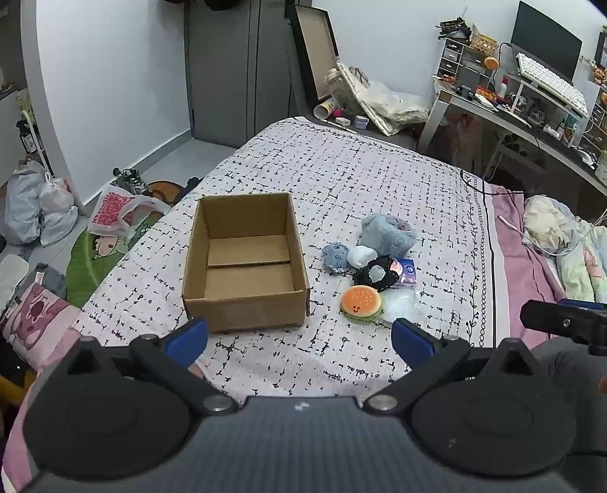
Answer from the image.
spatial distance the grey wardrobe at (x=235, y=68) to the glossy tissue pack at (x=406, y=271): 1.434 metres
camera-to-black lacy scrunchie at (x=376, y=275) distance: 0.408 metres
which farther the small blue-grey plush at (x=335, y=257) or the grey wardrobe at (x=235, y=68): The grey wardrobe
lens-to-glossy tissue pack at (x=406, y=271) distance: 0.431 metres
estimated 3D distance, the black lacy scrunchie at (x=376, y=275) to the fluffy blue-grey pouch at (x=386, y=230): 0.081 metres
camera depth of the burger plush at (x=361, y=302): 0.386 metres
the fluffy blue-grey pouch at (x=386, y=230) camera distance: 0.440 metres
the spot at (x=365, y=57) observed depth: 1.018 metres
